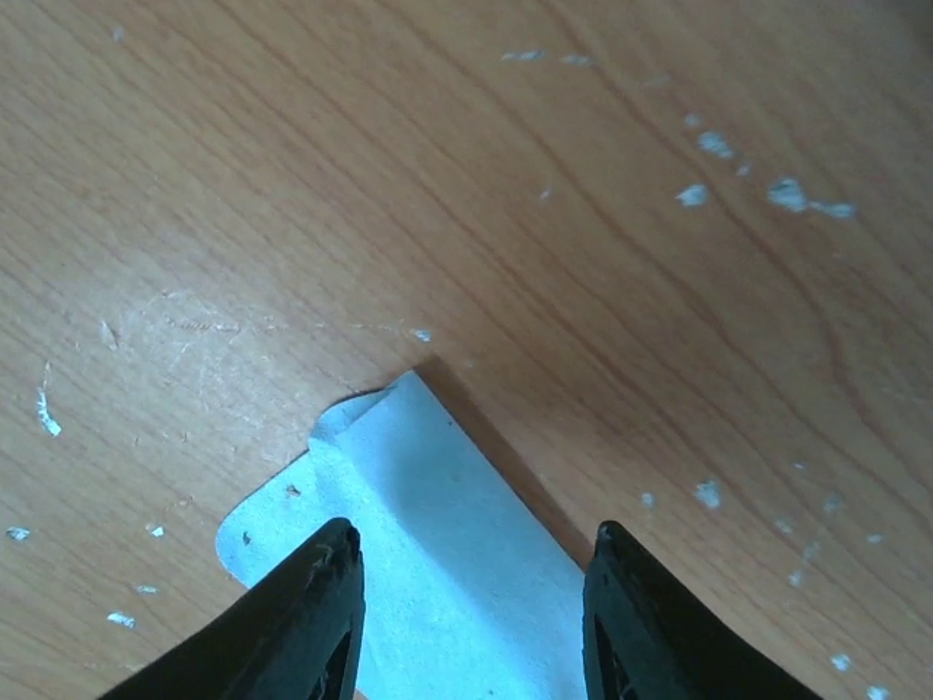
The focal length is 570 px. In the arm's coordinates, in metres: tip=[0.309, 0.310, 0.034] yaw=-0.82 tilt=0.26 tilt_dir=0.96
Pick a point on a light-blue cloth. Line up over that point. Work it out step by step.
Light-blue cloth: pixel (474, 597)
Going straight down, the gripper lands at: (480, 486)
Error right in the image ≈ -0.001 m
Error up in the image ≈ -0.028 m
Image right, in the arm's axes = (cos(yaw), sin(yaw)) = (cos(-0.82), sin(-0.82)) = (0.682, -0.731)
Image up, in the arm's axes = (-sin(yaw), cos(yaw)) = (0.731, 0.682)
Move = error right × image right + error up × image up = -0.001 × (0.682, -0.731) + (-0.028) × (0.731, 0.682) = (-0.021, -0.018) m
Target = tip + move = (0.309, 0.310) + (-0.021, -0.018) = (0.288, 0.292) m
Length of the move = √((-0.021)² + (-0.018)²) = 0.028 m
Already lined up (within 0.02 m)? 0.028 ≥ 0.02, so no
